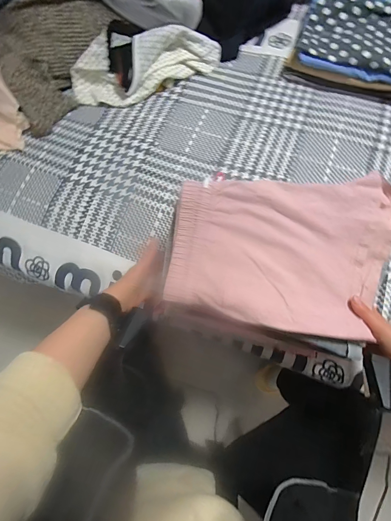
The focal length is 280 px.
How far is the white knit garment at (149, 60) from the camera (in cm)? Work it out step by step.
Opposite edges: (70, 75), (220, 57)
True size ≈ 36.3 cm
Apparent size = √((220 - 70)² + (75 - 57)²) = 151 px
Depth = focal length · true size / apparent size = 280 · 36.3 / 151 = 67.3 cm
